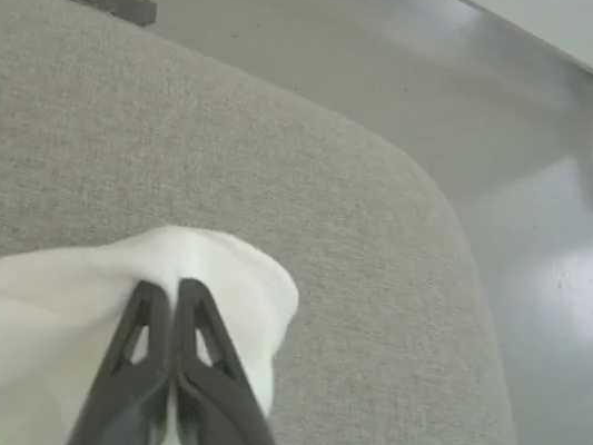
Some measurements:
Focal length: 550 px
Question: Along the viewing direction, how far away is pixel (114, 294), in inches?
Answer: around 4.8 inches

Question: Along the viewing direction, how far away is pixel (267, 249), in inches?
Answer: around 7.9 inches

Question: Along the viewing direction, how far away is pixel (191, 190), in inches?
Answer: around 7.4 inches

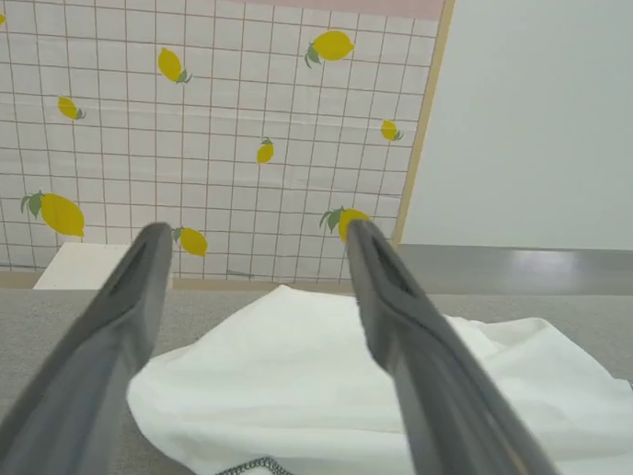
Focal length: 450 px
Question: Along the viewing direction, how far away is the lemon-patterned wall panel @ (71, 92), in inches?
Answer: around 28.4 inches

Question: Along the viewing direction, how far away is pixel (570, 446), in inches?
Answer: around 10.9 inches

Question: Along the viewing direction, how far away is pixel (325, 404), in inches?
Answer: around 10.4 inches

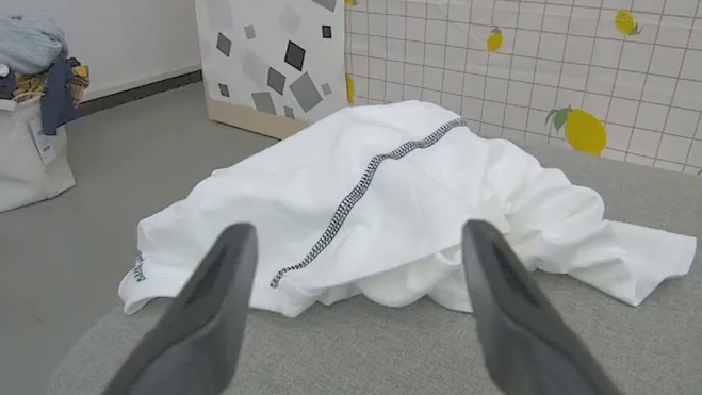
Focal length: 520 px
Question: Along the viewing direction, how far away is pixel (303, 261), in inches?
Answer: around 13.4 inches

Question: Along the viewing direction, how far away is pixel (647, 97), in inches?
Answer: around 37.6 inches

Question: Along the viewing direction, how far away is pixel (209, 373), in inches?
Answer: around 3.2 inches

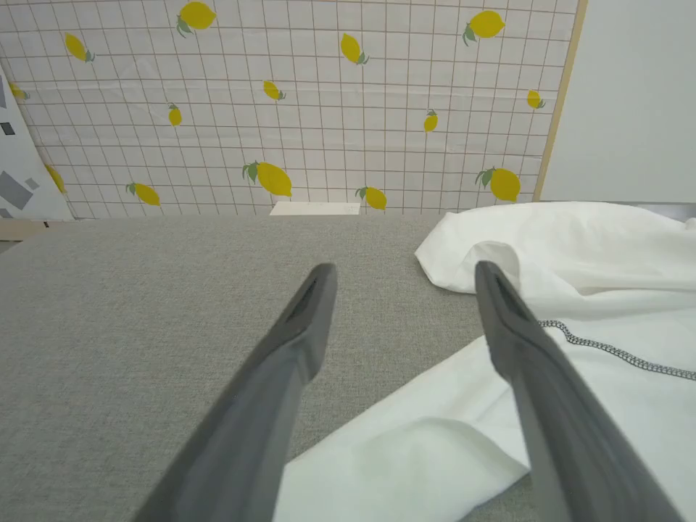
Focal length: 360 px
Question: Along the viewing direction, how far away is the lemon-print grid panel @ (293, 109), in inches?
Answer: around 32.5 inches

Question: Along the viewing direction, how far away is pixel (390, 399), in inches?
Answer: around 7.6 inches

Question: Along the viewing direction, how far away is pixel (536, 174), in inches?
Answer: around 33.3 inches

